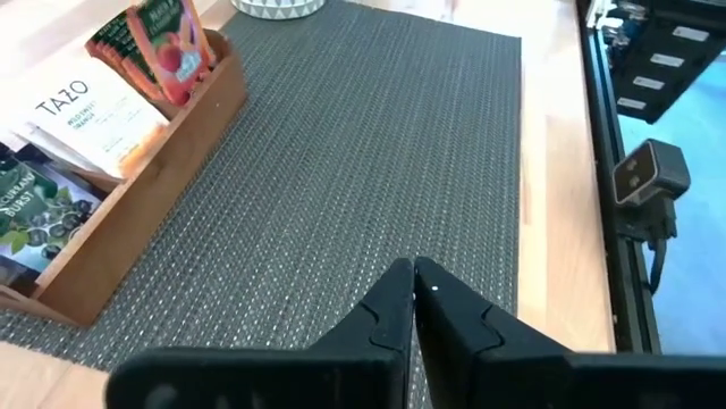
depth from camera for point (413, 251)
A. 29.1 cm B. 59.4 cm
A
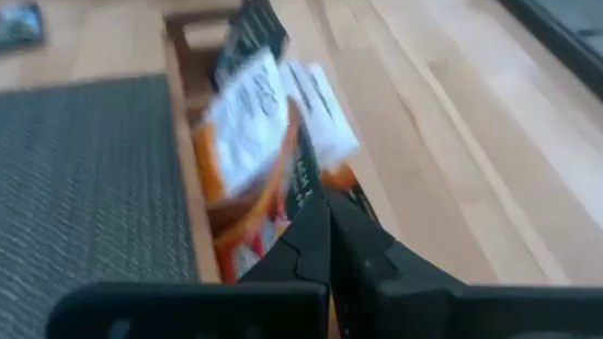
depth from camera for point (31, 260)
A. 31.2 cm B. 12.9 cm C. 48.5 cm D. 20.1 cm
D
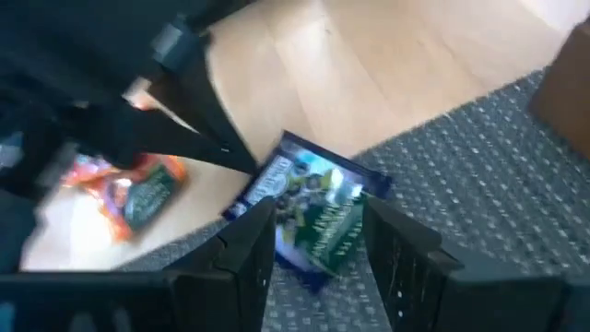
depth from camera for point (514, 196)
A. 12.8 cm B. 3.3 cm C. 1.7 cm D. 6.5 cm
A
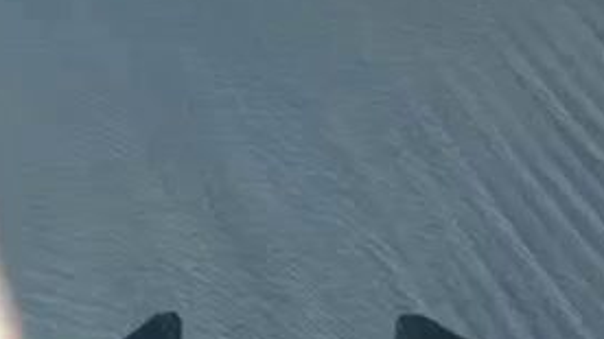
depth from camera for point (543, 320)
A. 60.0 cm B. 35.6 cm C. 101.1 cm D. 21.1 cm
D
